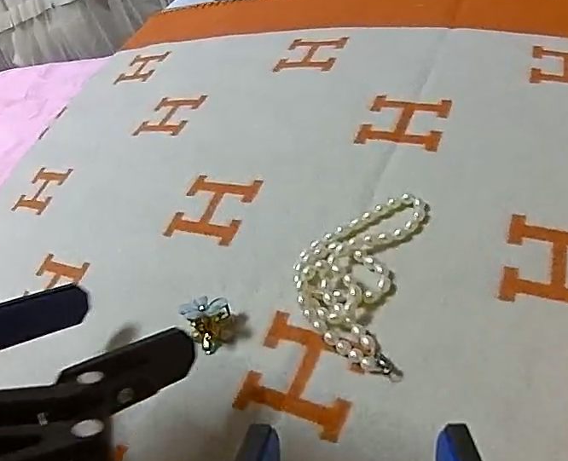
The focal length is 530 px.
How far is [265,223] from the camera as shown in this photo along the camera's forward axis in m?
0.252

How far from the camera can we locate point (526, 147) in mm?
229

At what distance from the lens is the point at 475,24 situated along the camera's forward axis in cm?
32.1

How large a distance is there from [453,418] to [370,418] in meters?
0.029

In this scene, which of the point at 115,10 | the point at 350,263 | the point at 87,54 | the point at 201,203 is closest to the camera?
the point at 350,263

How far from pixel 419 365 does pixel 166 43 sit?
39.3 centimetres

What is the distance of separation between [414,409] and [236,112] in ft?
0.741

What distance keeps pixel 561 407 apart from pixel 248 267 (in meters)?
0.145

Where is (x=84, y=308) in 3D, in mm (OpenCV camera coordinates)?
(-93, 33, 228)

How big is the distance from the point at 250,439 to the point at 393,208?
0.472 feet

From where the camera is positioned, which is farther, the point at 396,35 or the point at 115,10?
the point at 115,10

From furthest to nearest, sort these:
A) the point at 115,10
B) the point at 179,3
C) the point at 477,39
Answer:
the point at 115,10
the point at 179,3
the point at 477,39

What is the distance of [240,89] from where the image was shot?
35.1 centimetres

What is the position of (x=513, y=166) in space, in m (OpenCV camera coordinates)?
(0.105, -0.032, 0.224)

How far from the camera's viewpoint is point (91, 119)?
1.337 ft

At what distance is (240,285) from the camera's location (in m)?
0.230

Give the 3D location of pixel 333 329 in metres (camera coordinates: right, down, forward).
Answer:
(0.019, 0.038, 0.199)

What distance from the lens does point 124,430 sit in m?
0.201

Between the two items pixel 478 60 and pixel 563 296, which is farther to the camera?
pixel 478 60

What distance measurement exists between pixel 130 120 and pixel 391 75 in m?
0.195

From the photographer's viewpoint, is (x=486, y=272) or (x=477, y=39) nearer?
(x=486, y=272)

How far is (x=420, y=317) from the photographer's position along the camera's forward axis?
190 millimetres

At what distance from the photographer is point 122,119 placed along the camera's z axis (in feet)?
1.264
